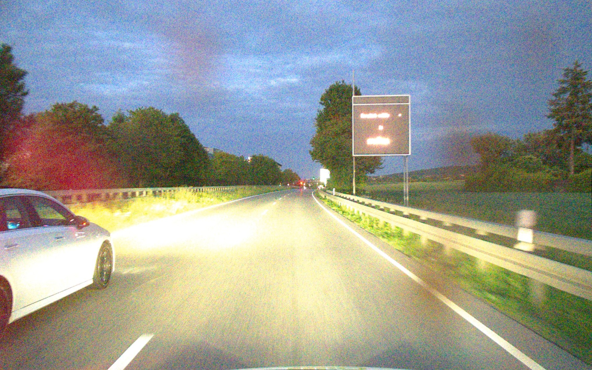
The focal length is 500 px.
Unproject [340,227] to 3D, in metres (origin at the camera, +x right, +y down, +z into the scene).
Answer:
(1.44, 1.56, 17.87)

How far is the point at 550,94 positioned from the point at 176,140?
1967 inches

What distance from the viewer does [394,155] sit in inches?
1231

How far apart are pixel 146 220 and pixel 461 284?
1348 centimetres

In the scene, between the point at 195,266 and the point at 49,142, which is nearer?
the point at 195,266

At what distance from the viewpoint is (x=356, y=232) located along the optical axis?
16.1 m

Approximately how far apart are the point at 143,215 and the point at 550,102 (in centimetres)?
6014

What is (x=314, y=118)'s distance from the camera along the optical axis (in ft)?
198

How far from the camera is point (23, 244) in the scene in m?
4.88

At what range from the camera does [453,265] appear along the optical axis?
10.6 metres

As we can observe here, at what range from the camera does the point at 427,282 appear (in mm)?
7841

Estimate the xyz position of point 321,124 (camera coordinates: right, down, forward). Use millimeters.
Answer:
(2425, -6436, 58757)

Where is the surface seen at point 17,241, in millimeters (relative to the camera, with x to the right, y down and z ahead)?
(-2759, 555, 4845)

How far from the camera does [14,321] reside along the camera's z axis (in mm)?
4716

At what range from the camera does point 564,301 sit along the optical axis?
276 inches

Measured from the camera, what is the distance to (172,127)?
3084 inches

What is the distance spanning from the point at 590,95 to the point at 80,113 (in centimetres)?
5860

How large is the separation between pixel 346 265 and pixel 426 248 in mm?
4190

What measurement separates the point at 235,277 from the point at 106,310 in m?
2.52

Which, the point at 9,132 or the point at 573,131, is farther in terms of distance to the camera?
the point at 573,131

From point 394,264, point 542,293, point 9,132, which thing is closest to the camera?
point 542,293

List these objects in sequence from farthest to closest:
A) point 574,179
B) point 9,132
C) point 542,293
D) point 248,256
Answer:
point 574,179, point 9,132, point 248,256, point 542,293
